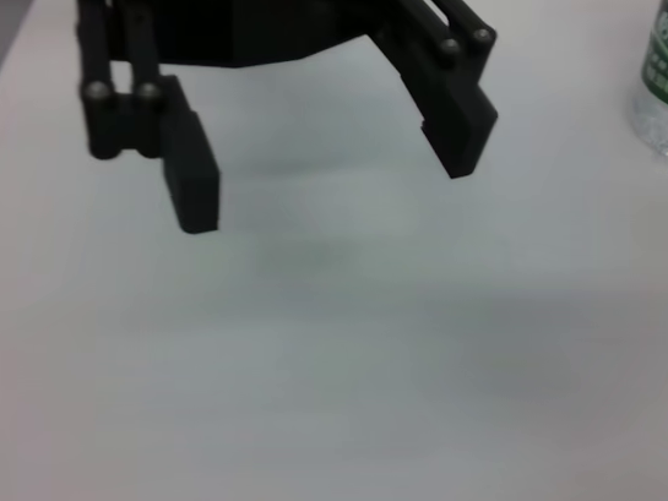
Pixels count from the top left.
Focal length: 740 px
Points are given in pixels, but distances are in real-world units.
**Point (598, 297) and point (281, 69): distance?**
20.8 cm

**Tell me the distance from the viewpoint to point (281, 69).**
39.8 cm

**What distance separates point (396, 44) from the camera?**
20.5 cm

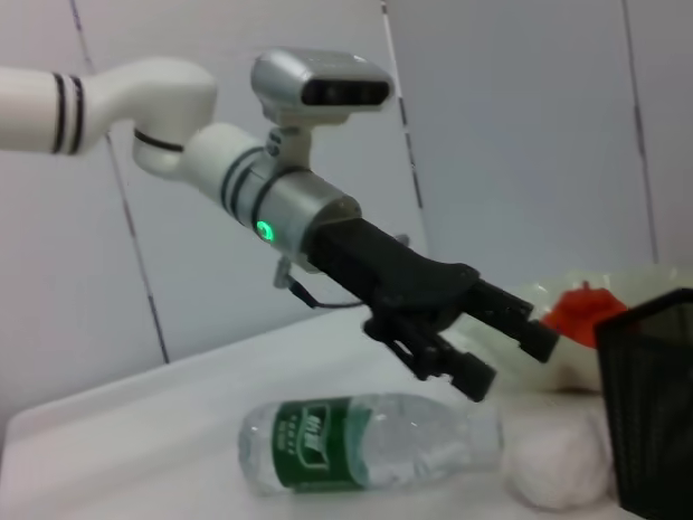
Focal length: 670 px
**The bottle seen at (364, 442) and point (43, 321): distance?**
56.6 cm

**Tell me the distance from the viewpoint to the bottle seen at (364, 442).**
43.4 cm

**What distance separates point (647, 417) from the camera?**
34.3 cm

